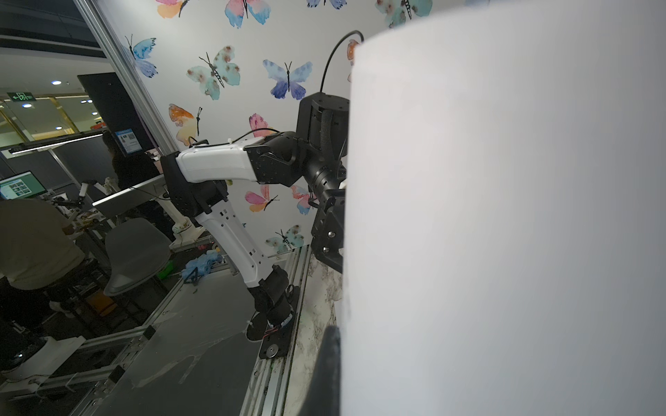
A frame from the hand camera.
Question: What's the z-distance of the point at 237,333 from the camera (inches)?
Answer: Close to 25.0 inches.

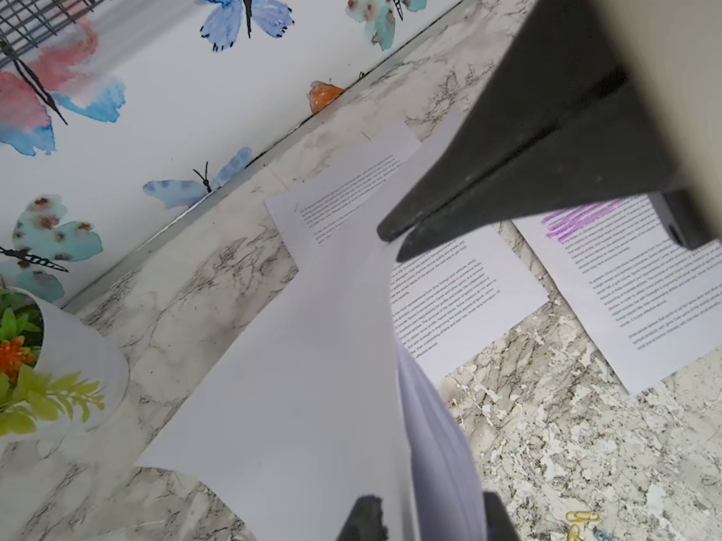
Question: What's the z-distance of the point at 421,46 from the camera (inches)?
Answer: Close to 23.2 inches.

